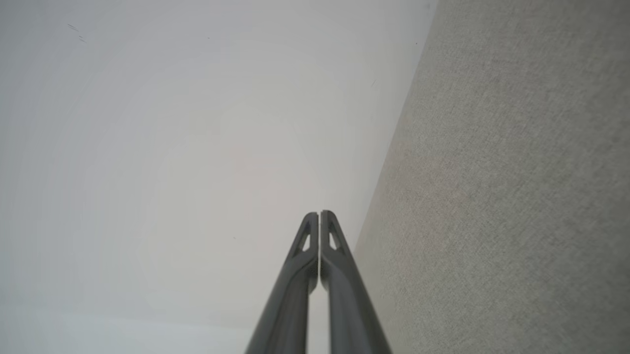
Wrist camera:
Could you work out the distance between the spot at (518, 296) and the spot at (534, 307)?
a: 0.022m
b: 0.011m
b
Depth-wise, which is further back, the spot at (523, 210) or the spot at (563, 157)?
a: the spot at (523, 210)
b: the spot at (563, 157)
a
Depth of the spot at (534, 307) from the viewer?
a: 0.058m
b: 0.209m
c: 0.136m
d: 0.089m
c
